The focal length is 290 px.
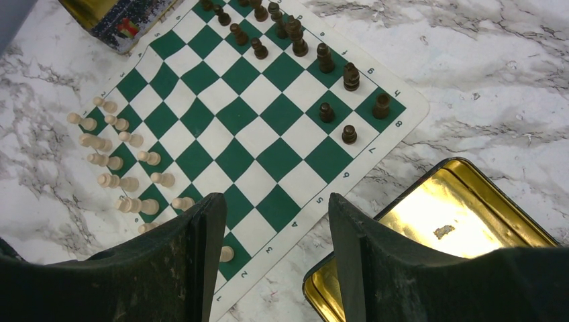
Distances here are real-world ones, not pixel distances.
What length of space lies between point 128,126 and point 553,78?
1.532ft

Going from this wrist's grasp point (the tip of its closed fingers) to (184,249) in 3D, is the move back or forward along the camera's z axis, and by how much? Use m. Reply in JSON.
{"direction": "back", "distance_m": 0.059}

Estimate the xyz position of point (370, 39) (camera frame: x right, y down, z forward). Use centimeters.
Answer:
(9.4, -13.6, 32.0)

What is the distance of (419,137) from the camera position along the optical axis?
0.288m

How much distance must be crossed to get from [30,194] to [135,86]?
0.687 feet

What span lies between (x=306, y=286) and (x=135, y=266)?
0.197 m

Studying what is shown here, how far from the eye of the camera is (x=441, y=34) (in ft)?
0.993

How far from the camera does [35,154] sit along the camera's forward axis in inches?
15.97

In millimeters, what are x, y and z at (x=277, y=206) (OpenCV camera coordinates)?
(-9, 46, 307)

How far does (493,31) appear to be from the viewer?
0.291 meters

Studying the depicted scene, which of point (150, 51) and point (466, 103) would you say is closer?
point (466, 103)

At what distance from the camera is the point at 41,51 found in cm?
44.5

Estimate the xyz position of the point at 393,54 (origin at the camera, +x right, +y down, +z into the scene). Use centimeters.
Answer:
(11.5, -11.6, 31.1)

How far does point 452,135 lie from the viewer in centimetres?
28.0

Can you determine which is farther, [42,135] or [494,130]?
[42,135]

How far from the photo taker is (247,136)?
1.083 feet

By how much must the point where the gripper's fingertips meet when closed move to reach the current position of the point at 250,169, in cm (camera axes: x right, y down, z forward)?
(-3.4, -1.1, 17.3)

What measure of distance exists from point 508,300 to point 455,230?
0.871 feet

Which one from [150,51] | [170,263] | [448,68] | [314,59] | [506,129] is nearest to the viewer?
[170,263]

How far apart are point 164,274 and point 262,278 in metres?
0.239

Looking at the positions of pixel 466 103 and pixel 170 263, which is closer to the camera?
pixel 170 263

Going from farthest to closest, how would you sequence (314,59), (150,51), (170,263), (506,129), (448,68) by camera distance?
(150,51), (314,59), (448,68), (506,129), (170,263)

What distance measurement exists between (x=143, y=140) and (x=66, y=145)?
12.6 cm

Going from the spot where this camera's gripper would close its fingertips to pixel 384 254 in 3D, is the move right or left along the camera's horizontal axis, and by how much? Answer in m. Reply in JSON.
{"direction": "right", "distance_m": 0.029}

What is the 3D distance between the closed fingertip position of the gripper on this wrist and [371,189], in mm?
166

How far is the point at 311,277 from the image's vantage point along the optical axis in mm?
238

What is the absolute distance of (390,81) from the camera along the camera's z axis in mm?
304
